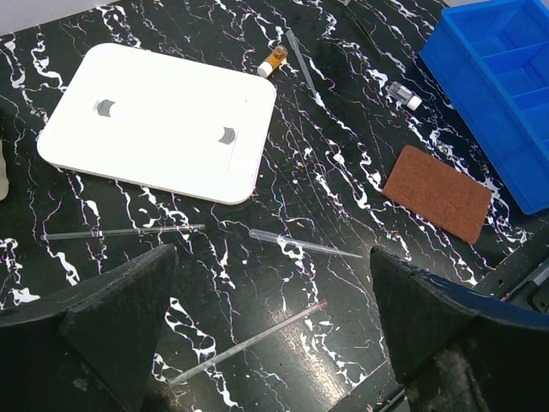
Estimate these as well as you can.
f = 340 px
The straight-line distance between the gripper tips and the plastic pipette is 29.6 centimeters.
